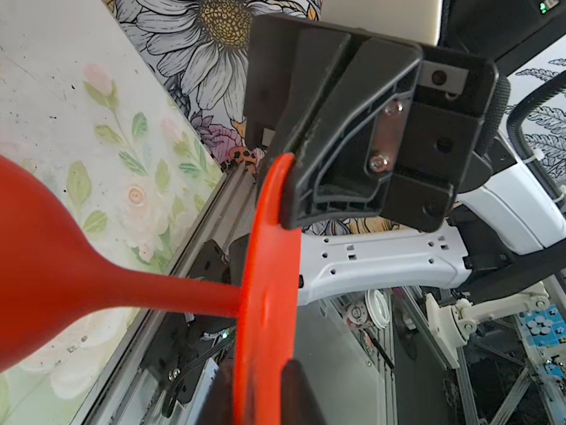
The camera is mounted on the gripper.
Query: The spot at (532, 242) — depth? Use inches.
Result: roughly 17.5 inches
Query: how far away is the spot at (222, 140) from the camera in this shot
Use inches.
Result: roughly 30.5 inches
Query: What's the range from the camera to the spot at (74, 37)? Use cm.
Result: roughly 51.9 centimeters
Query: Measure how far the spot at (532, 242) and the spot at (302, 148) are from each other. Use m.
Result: roughly 0.409 meters
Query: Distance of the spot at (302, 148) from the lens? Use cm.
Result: roughly 11.8 centimeters
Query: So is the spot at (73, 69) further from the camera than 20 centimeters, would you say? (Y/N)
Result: Y
